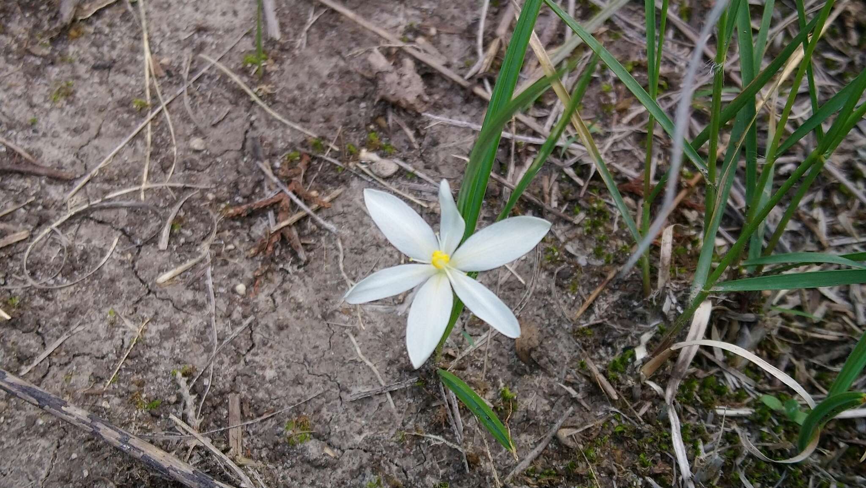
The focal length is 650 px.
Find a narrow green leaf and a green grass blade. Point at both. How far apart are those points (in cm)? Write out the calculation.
Narrow green leaf: pixel (550, 140), depth: about 11.1 cm
Green grass blade: pixel (719, 208), depth: about 14.0 cm
Difference in the image plane: about 4.3 cm
Depth difference = 14.0 - 11.1 = 2.9 cm
Total distance = sqrt(difference in the image plane^2 + depth difference^2) = sqrt(4.3^2 + 2.9^2) = 5.2 cm
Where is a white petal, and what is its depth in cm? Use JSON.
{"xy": [500, 243], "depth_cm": 11.9}
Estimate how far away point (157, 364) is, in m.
0.15
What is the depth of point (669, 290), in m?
0.16
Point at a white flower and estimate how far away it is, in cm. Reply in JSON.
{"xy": [444, 266], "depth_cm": 12.1}
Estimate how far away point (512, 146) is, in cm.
17.6
